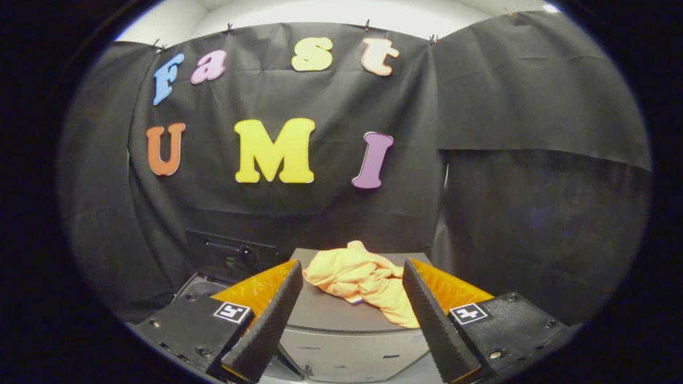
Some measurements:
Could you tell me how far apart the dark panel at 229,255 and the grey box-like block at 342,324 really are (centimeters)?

The vector from the dark panel at 229,255 to the grey box-like block at 342,324 has a length of 44.6 cm.

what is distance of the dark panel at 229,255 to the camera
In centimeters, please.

Looking through the camera, the dark panel at 229,255 is about 54.3 cm away.

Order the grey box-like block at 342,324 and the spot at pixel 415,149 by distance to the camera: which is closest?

Between the grey box-like block at 342,324 and the spot at pixel 415,149, the lens is nearest to the grey box-like block at 342,324.

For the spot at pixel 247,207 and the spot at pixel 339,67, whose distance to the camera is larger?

Between the spot at pixel 247,207 and the spot at pixel 339,67, the one lying at greater depth is the spot at pixel 247,207.

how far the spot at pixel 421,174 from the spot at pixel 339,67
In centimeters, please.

From the spot at pixel 421,174 to the spot at pixel 339,67 it is 68.5 cm.

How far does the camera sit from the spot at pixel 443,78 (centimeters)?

The distance from the camera to the spot at pixel 443,78 is 74.1 cm.

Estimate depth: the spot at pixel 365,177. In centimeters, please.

The spot at pixel 365,177 sits 89.5 cm from the camera.

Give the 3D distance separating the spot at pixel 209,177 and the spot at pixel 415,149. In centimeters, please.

The vector from the spot at pixel 209,177 to the spot at pixel 415,149 has a length of 97.7 cm.

